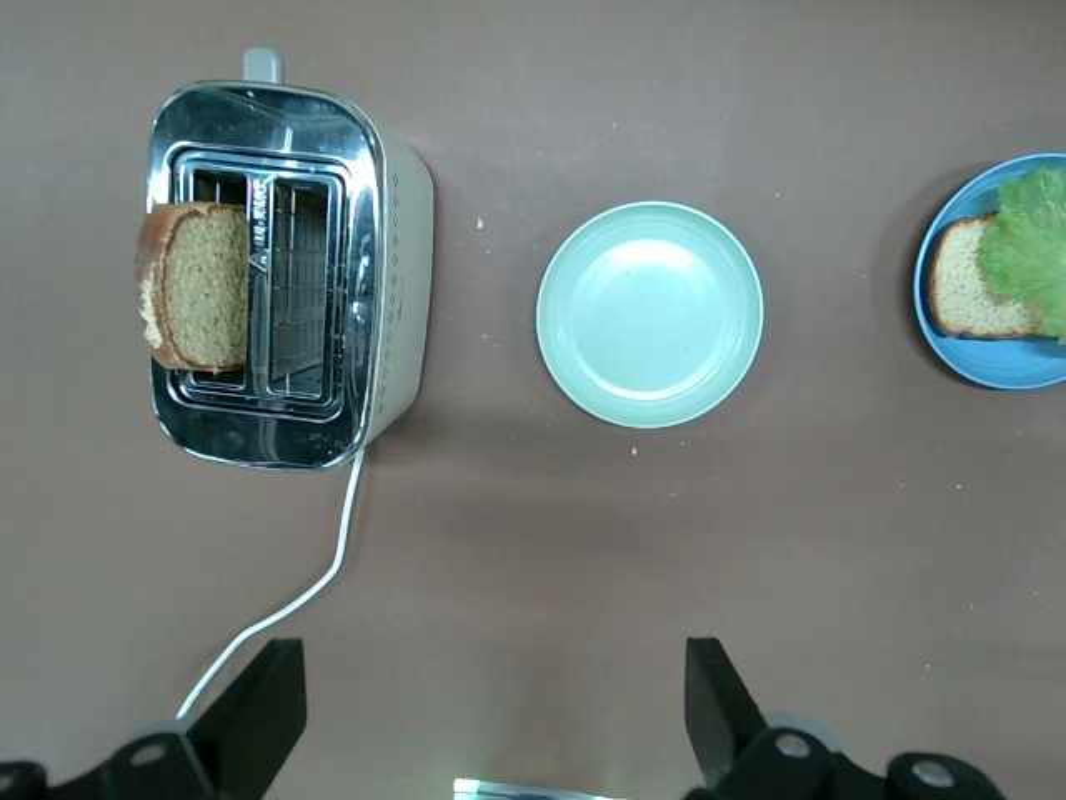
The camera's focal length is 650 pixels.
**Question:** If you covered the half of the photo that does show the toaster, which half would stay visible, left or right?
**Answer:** right

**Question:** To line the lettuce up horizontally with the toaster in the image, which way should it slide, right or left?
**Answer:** left

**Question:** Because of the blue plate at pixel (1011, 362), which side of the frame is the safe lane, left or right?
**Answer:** left

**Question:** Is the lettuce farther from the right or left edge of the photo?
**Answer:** left

